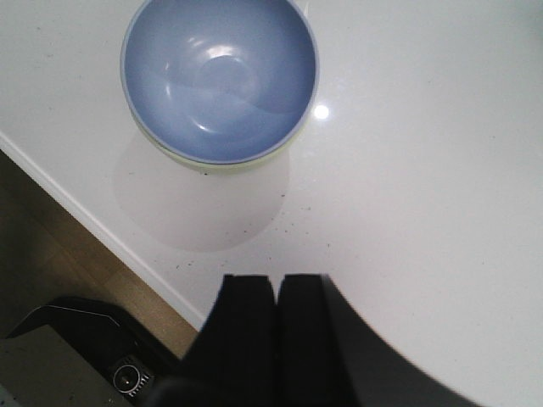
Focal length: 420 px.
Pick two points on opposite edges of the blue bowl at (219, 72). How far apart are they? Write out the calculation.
Physical span ≈ 13.1 cm
Edge pixels: (122, 82), (316, 82)
Span in the image = 316 - 122 = 194 px
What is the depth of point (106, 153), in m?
0.339
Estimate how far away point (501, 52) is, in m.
0.401
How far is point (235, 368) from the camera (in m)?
0.075
